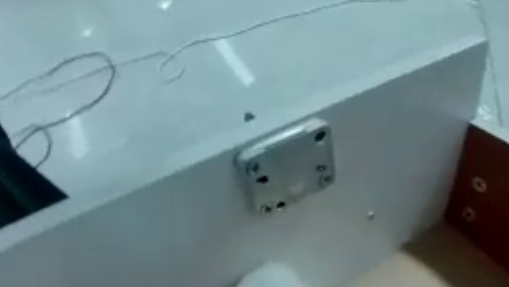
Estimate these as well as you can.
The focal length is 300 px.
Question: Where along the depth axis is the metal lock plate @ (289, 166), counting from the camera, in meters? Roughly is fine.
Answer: About 0.13 meters.

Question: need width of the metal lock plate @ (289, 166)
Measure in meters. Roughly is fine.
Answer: Looks like 0.04 meters.

